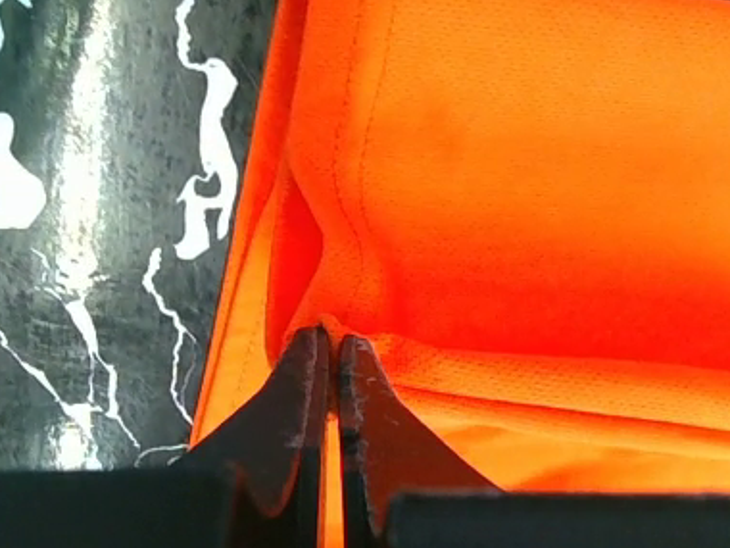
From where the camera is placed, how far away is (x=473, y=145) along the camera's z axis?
0.170 metres

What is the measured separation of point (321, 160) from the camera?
16.6 cm

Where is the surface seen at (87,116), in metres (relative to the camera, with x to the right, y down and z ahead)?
(-0.065, -0.037, 0.172)

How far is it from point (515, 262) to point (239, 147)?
73 mm

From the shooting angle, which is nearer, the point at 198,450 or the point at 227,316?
the point at 198,450

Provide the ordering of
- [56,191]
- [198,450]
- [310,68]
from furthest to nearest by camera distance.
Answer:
[56,191] → [310,68] → [198,450]

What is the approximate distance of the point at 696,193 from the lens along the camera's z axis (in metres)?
0.183

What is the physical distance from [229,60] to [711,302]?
136 mm

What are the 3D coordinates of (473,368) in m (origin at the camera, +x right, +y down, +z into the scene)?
(0.025, 0.021, 0.173)

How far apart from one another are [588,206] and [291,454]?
0.394 ft

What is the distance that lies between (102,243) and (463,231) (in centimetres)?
9.1

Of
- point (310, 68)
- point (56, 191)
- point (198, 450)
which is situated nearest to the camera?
point (198, 450)

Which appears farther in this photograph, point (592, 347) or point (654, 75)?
point (592, 347)

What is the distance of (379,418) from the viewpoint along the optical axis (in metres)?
0.098

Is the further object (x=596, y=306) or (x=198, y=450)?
(x=596, y=306)

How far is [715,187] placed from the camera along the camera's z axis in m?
0.183

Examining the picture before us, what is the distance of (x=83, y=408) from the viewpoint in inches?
8.39

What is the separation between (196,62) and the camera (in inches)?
6.63

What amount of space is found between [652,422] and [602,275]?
1.55 inches

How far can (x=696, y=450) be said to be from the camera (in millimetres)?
202

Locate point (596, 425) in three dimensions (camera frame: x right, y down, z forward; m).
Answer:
(0.057, 0.038, 0.188)

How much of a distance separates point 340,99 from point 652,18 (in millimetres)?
70

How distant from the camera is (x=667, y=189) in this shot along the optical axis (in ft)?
0.596
